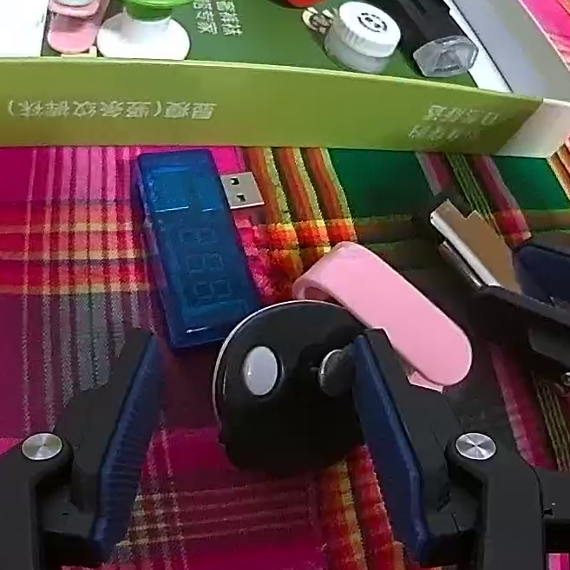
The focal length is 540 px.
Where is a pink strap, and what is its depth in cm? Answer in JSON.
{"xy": [395, 311], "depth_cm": 12.5}
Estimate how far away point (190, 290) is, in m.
0.12
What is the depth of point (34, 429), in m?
0.11
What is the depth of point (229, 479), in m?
0.11
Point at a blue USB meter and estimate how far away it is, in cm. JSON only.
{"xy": [197, 251], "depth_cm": 13.0}
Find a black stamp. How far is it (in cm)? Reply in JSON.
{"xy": [416, 16], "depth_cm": 21.1}
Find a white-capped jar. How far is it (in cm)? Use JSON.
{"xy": [360, 38], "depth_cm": 19.1}
